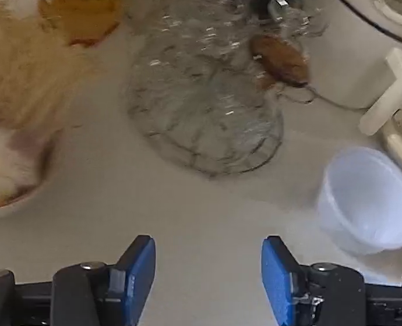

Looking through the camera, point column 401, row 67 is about 44.0 cm away.
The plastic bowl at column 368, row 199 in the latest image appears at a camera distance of 44.3 cm.
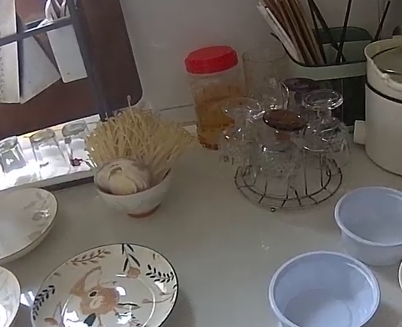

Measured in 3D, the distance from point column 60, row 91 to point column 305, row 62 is 41.3 cm.
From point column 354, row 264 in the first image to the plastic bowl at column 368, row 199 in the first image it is 7.3 cm.
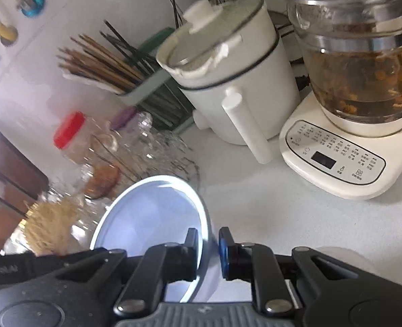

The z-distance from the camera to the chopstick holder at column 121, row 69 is 42.3 cm.
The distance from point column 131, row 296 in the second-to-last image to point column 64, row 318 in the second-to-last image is 8.8 cm.
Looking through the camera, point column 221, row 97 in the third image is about 30.9 cm away.
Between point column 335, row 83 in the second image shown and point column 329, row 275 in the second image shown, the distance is 38.5 cm.
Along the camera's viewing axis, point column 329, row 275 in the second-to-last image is 47.6 cm out.
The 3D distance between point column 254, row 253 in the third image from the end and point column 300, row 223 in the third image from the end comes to 6.6 cm.
